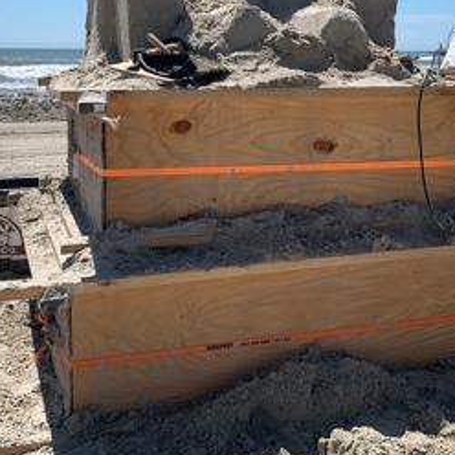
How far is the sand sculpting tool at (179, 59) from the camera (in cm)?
338.6
